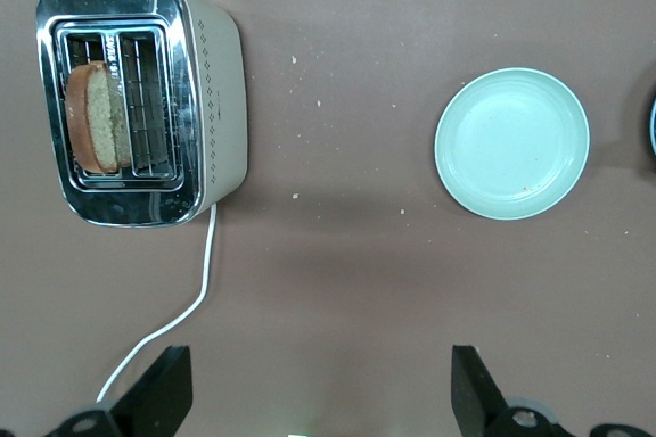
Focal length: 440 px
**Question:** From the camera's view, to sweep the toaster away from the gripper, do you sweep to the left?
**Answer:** yes

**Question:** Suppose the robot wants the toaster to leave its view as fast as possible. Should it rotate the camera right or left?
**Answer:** right

